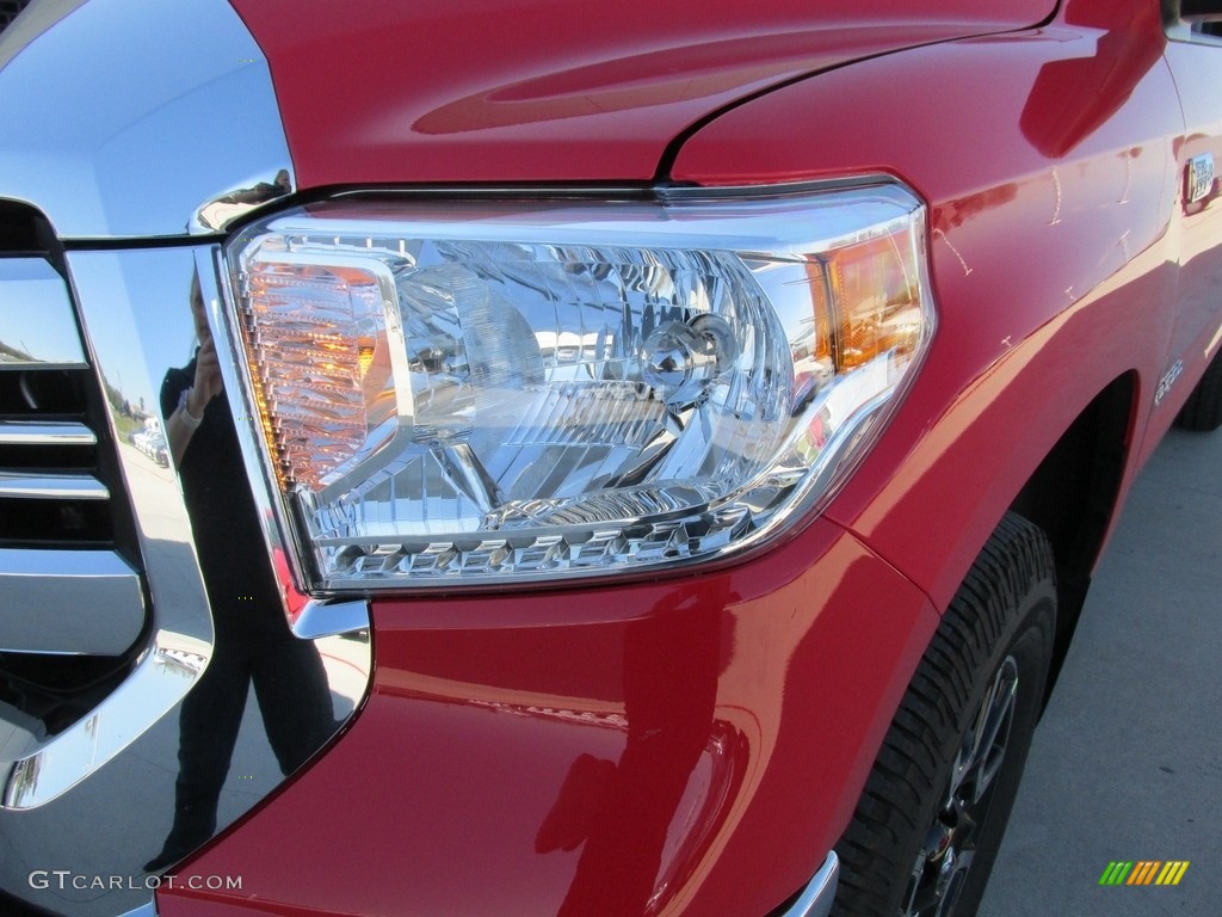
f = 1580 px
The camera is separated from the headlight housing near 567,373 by forty-one inches.
